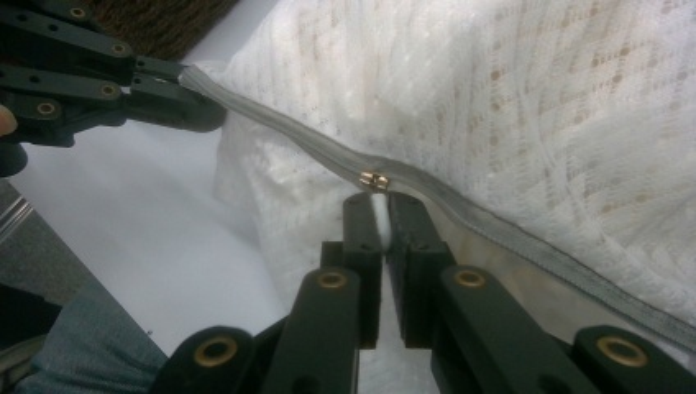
**Question:** What's the camera depth reading for the spot at (135, 222)?
**Answer:** 250 millimetres

**Question:** distance the spot at (33, 288) and the zipper tape at (281, 123)
**Answer:** 1377 millimetres

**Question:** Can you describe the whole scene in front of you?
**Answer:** My dark gripper jaws are at a zipper on a white, textured fabric item, close to its small metal slider. Another dark gripper at the upper left is at the end of the grey zipper. A white surface lies underneath, with some blue denim-like fabric at the lower left and something brown and bristly at the top.

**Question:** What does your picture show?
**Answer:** It shows two dark grippers working at a grey zipper on a white, lacy-looking fabric item.

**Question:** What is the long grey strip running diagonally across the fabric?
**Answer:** It is a zipper.

**Question:** Does the zipper tape at (281, 123) or the spot at (33, 288) sit farther from the camera?
**Answer:** the spot at (33, 288)

**Question:** Depth of the spot at (54, 209) from the viewer?
**Answer:** 267 millimetres

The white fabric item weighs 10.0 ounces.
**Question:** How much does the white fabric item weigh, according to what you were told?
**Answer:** The white fabric item weighs 10.0 ounces.

